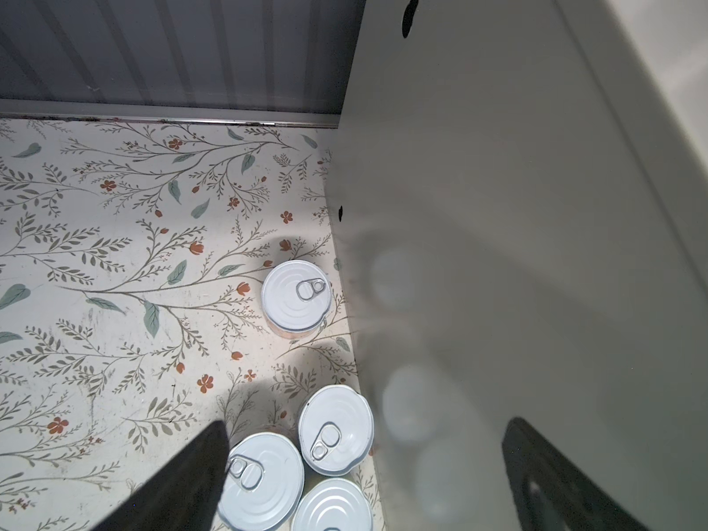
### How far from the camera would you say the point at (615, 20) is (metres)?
0.073 m

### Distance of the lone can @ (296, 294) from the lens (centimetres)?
32.7 cm

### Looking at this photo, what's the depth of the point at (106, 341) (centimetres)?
32.7 cm

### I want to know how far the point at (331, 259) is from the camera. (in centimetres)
41.4 cm

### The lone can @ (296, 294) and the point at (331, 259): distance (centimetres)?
10.0 cm

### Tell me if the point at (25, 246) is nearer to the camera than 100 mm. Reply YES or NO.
NO

